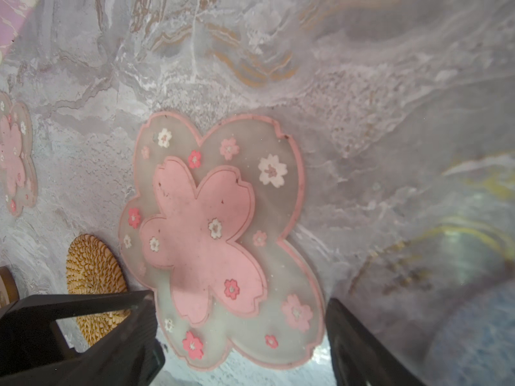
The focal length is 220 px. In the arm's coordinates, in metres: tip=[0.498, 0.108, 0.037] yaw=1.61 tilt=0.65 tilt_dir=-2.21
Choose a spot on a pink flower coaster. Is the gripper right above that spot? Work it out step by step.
Pink flower coaster: at (208, 221)
Going straight down, the gripper lands at: (259, 290)
Offset right in the picture ≈ -0.033 m
Offset up in the picture ≈ 0.030 m
Picture right, in the arm's axes = (cos(yaw), sin(yaw)) = (cos(1.61), sin(1.61)) = (-0.039, 0.999)
Picture up, in the arm's axes = (-sin(yaw), cos(yaw)) = (-0.999, -0.039)
Move = offset right × picture right + offset up × picture up = -0.033 × (-0.039, 0.999) + 0.030 × (-0.999, -0.039) = (-0.029, -0.034) m
New position = tip + move = (0.498, 0.108) + (-0.029, -0.034) = (0.469, 0.074) m
Distance to move = √((-0.029)² + (-0.034)²) = 0.045 m
Lined up (within 0.02 m)? 0.045 ≥ 0.02, so no
